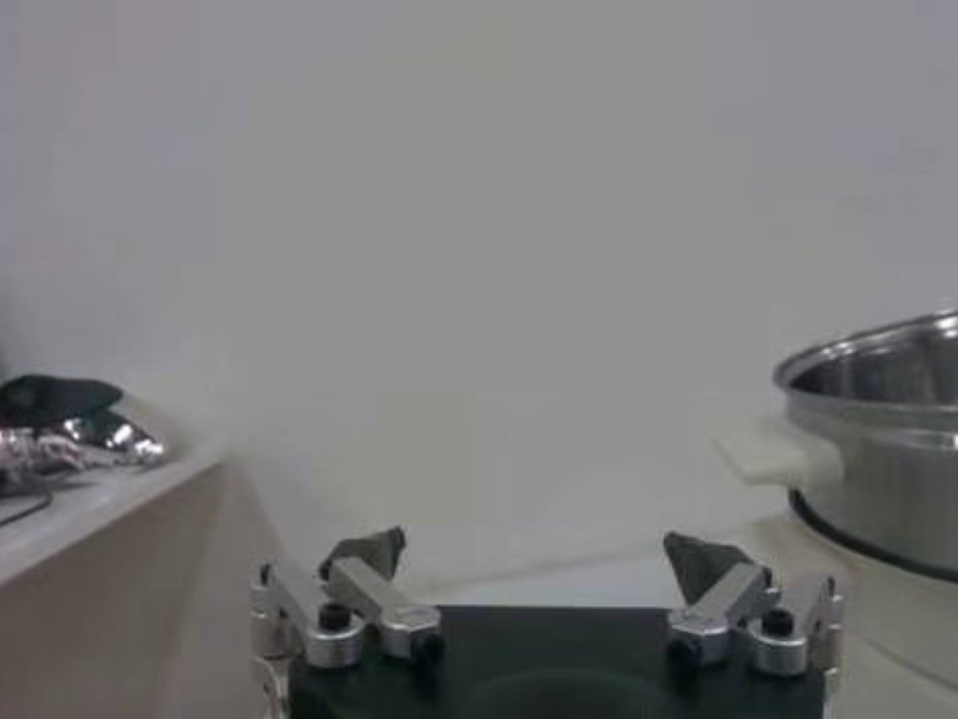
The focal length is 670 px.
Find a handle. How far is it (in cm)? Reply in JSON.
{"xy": [775, 454], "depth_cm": 33.0}
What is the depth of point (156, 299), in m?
0.706
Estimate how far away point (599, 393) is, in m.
0.685
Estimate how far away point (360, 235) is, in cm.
67.8
